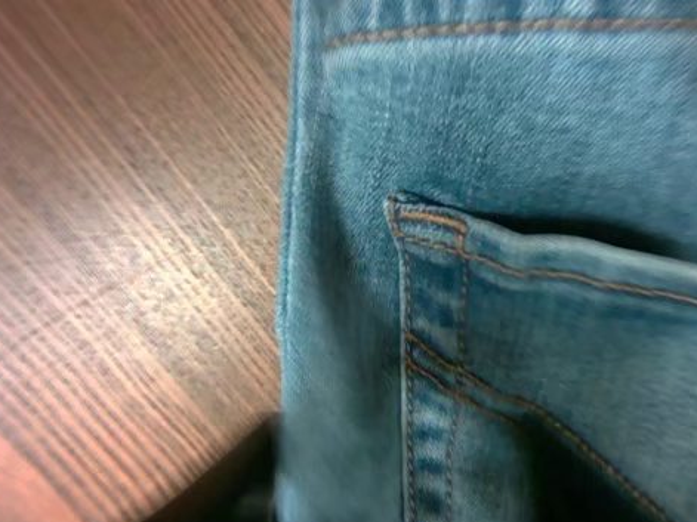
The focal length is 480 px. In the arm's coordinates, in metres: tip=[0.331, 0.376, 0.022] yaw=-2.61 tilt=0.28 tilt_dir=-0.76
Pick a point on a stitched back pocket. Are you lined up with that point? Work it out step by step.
Stitched back pocket: pixel (642, 400)
Where the gripper would land: (412, 373)
Offset right in the image ≈ 0.059 m
Offset up in the image ≈ -0.003 m
Image right, in the arm's axes = (cos(yaw), sin(yaw)) = (cos(-2.61), sin(-2.61)) = (-0.862, -0.507)
Image up, in the arm's axes = (-sin(yaw), cos(yaw)) = (0.507, -0.862)
Move = offset right × image right + offset up × image up = 0.059 × (-0.862, -0.507) + (-0.003) × (0.507, -0.862) = (-0.052, -0.027) m
Target = tip + move = (0.331, 0.376) + (-0.052, -0.027) = (0.279, 0.349) m
Distance to move = √((-0.052)² + (-0.027)²) = 0.059 m
Lined up (within 0.02 m)? 0.059 ≥ 0.02, so no
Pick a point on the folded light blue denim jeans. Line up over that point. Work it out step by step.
Folded light blue denim jeans: pixel (600, 222)
Where the gripper would land: (412, 373)
Offset right in the image ≈ 0.045 m
Offset up in the image ≈ 0.041 m
Image right, in the arm's axes = (cos(yaw), sin(yaw)) = (cos(-2.61), sin(-2.61)) = (-0.862, -0.507)
Image up, in the arm's axes = (-sin(yaw), cos(yaw)) = (0.507, -0.862)
Move = offset right × image right + offset up × image up = 0.045 × (-0.862, -0.507) + 0.041 × (0.507, -0.862) = (-0.018, -0.058) m
Target = tip + move = (0.331, 0.376) + (-0.018, -0.058) = (0.313, 0.318) m
Distance to move = √((-0.018)² + (-0.058)²) = 0.061 m
Lined up before the move (within 0.02 m)? 0.061 ≥ 0.02, so no
